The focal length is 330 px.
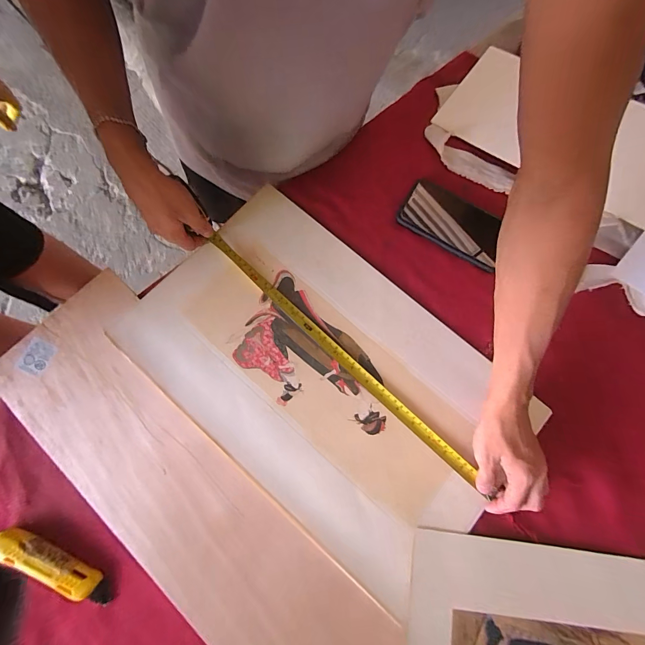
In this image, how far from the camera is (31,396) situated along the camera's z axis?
1.364 ft

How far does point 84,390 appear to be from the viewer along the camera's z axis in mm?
417

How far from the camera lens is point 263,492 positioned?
0.389 meters

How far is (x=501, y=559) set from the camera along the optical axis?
38.7cm

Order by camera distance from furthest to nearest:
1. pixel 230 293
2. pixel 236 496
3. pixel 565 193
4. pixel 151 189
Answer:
1. pixel 230 293
2. pixel 236 496
3. pixel 151 189
4. pixel 565 193

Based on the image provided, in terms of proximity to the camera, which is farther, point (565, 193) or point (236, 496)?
point (236, 496)

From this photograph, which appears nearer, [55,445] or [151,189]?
[151,189]

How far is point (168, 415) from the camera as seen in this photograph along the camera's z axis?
0.409 metres

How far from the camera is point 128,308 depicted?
17.24 inches

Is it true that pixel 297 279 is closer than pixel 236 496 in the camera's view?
No

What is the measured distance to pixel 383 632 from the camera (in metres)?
0.363

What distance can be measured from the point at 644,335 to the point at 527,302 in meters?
0.290

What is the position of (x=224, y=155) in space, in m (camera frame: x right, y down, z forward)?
(-0.144, -0.245, 0.481)

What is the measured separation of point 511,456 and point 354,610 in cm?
24.5

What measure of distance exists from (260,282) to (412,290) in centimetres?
21.3

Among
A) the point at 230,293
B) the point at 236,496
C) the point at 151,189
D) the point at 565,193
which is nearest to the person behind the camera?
the point at 565,193

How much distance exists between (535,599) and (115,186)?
1757 millimetres

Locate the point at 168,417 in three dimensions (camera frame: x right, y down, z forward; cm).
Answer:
(-19.2, 11.9, 40.9)

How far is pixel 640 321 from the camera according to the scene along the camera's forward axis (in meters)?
0.455

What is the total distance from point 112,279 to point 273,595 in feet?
1.451

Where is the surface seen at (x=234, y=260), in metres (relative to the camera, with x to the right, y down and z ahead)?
(-0.121, -0.086, 0.454)

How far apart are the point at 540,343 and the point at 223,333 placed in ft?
1.193

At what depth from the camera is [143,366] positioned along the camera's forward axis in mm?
419
